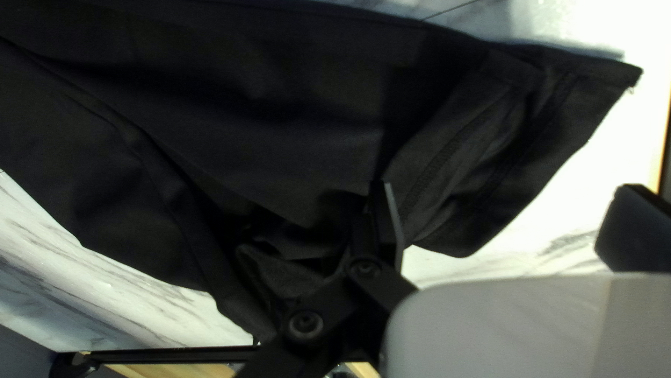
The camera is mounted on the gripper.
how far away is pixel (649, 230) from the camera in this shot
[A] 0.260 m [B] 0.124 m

B

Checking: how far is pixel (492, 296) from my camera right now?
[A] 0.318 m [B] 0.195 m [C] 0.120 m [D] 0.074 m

D

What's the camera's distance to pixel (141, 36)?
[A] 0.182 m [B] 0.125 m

A

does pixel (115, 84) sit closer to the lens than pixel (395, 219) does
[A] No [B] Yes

A

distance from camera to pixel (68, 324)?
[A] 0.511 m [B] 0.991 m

A

